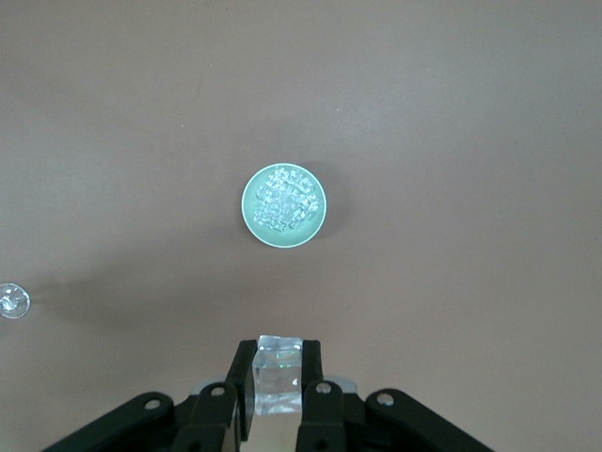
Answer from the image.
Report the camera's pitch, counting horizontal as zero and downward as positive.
~80°
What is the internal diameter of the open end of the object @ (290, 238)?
~12.4 cm
